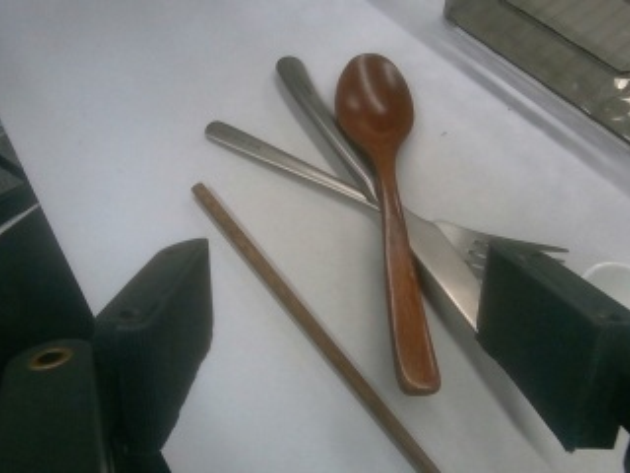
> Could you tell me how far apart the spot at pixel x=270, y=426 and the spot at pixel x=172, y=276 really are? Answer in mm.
Close to 118 millimeters.
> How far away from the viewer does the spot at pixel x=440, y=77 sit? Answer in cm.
Around 25.0 centimeters.
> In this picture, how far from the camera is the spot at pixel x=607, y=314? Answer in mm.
Close to 68 millimeters.
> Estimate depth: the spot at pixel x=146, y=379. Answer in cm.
6.6 centimeters.
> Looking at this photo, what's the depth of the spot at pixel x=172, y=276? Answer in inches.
Maybe 3.2 inches.
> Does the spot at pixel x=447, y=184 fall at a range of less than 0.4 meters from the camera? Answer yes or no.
yes
